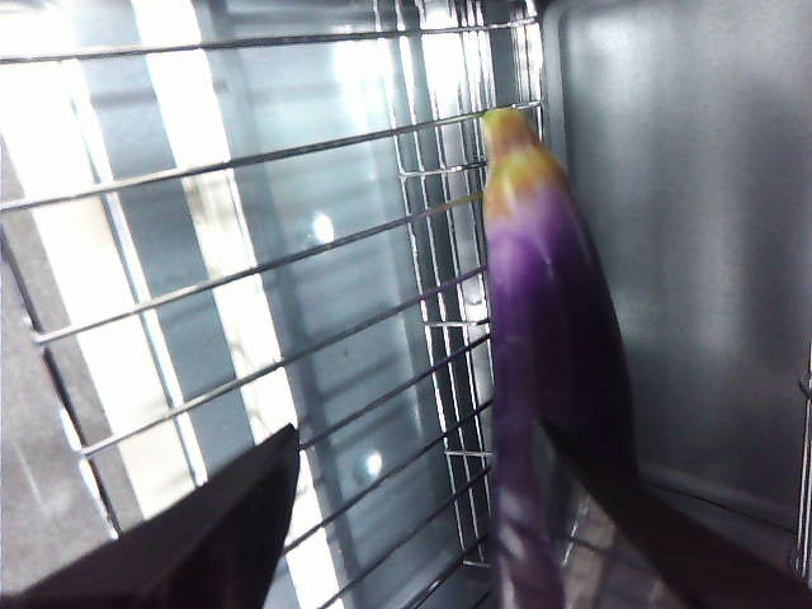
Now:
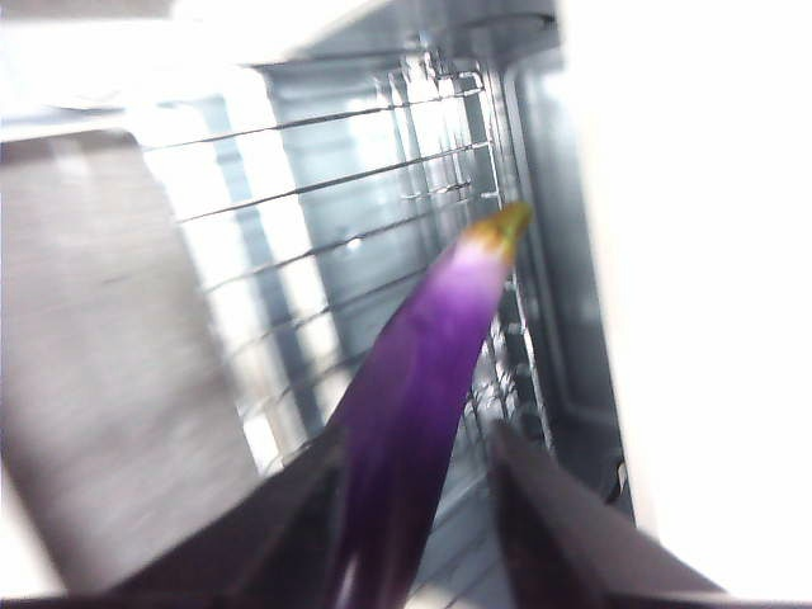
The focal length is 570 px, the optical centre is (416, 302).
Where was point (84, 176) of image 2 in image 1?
out of view
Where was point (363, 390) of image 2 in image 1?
moved
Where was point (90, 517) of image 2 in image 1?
out of view
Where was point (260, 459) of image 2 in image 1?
hidden
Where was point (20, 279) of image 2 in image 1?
out of view
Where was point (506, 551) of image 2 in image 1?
on the gripper
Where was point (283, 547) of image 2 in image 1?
on the gripper
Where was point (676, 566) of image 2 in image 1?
on the gripper
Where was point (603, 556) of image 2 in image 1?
on the gripper
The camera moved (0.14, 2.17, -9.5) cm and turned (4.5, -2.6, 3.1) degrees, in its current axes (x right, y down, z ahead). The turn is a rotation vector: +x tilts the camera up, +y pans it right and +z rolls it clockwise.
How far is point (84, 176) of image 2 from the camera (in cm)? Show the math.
Same point in image 1: out of view, so can't triangulate
Depth by eye ≈ 22.8 cm
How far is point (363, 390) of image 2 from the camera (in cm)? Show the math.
Same point in image 1: it moved, so can't triangulate
Depth by eye ≈ 13.3 cm
